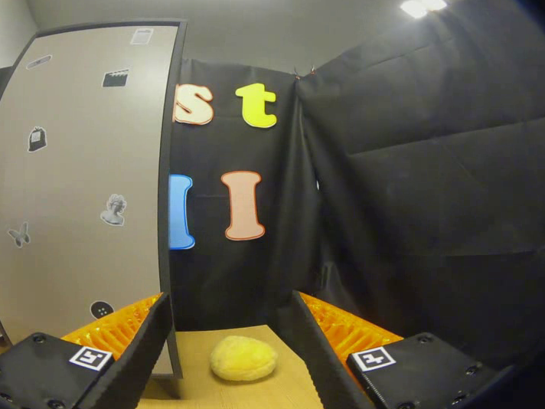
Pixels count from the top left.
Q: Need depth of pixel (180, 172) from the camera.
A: Roughly 85.4 centimeters.
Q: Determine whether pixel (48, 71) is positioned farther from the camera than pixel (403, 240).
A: No.
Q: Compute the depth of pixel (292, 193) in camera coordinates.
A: Roughly 103.1 centimeters.
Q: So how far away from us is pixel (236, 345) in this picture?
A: Roughly 44.8 centimeters.
